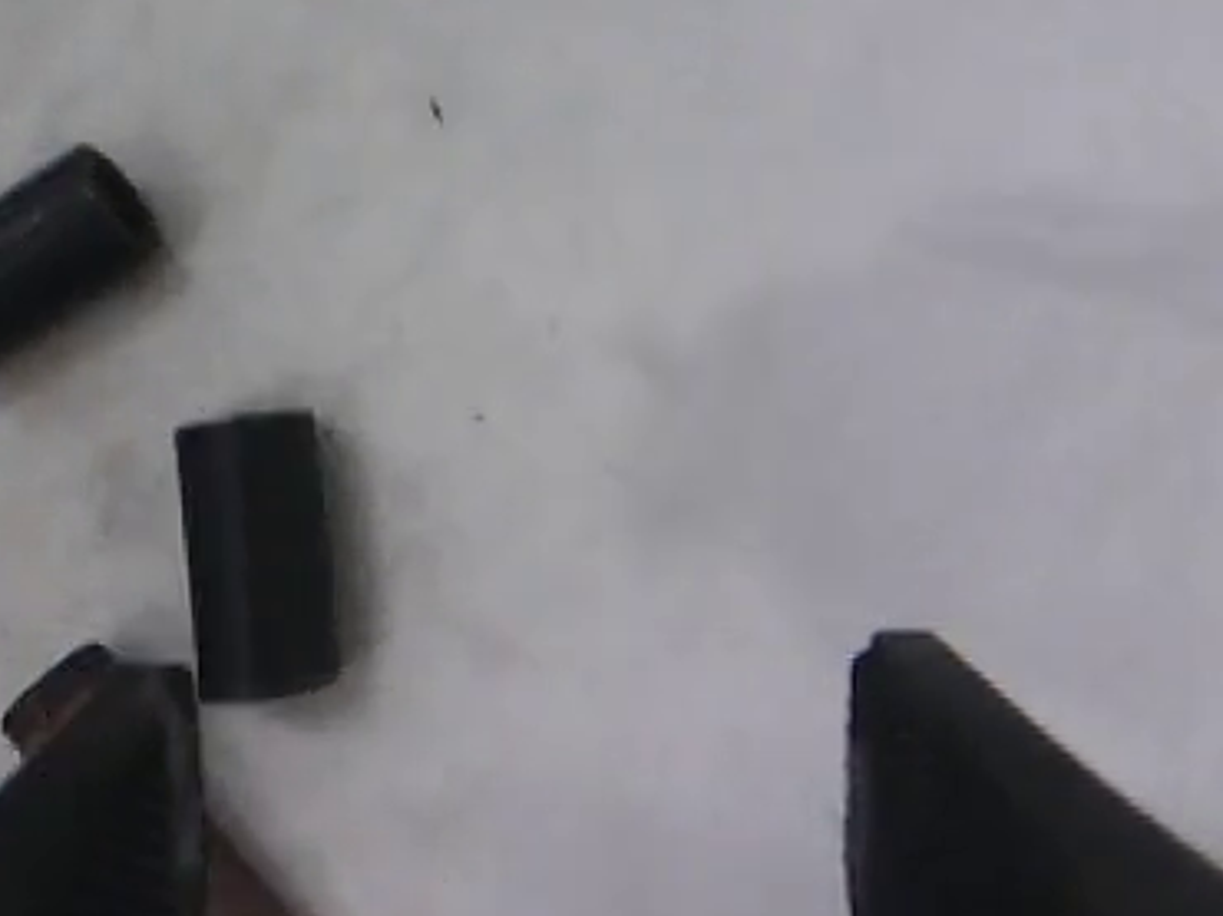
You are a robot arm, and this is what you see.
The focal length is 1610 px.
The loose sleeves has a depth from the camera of 19 centimeters.
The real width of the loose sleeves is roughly 2 centimeters.
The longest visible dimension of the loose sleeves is 3 centimeters.
